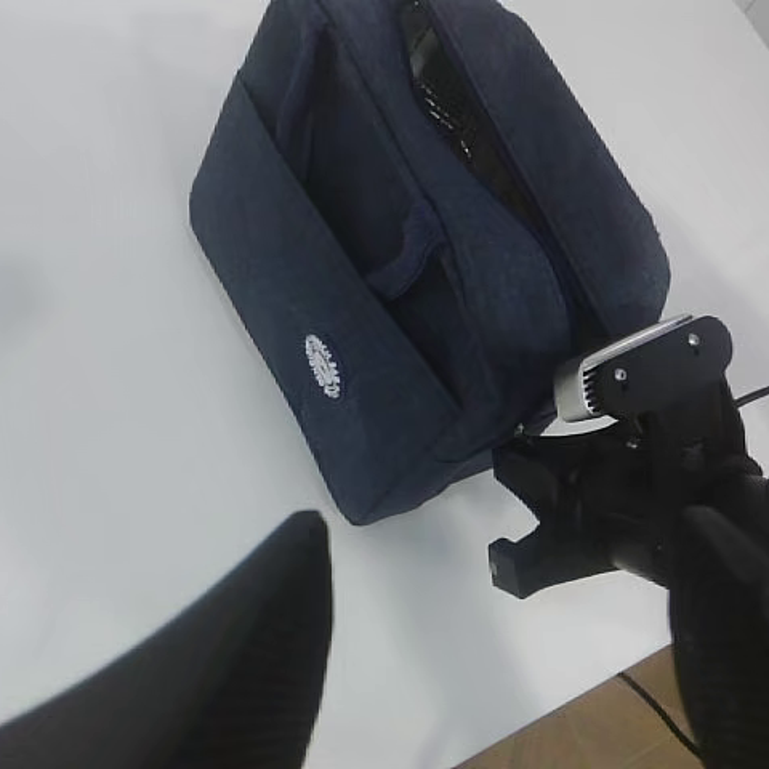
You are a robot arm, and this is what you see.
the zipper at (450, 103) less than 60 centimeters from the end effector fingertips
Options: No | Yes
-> Yes
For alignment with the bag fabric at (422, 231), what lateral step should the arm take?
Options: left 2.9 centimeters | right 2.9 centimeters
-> left 2.9 centimeters
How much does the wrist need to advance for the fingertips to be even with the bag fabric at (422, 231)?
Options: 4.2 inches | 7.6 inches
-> 7.6 inches
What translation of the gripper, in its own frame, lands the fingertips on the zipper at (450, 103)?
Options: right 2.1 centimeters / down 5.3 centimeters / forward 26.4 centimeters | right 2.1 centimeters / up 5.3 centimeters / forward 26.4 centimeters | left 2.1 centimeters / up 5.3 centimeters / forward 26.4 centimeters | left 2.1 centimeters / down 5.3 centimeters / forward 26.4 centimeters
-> left 2.1 centimeters / up 5.3 centimeters / forward 26.4 centimeters
